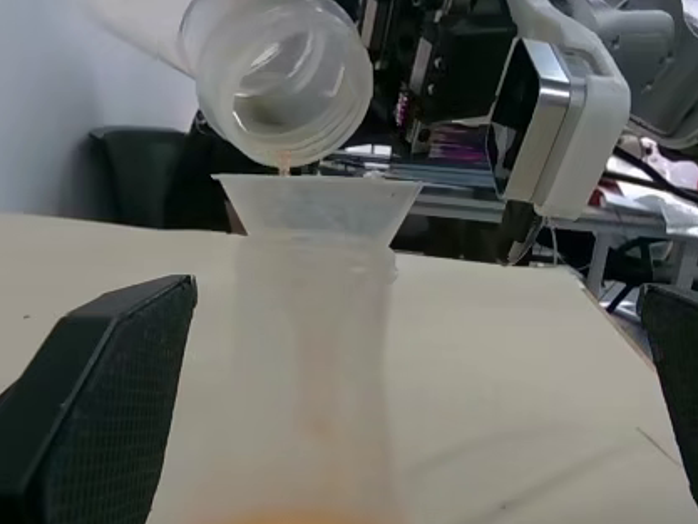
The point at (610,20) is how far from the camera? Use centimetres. 26.1 centimetres or so.
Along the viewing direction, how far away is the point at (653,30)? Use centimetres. About 27.0 centimetres from the camera.
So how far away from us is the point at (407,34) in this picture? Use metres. 0.228 metres.
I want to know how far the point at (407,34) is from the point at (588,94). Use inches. It comes to 3.3 inches.
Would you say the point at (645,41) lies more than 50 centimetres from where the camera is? No
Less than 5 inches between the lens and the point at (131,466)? Yes
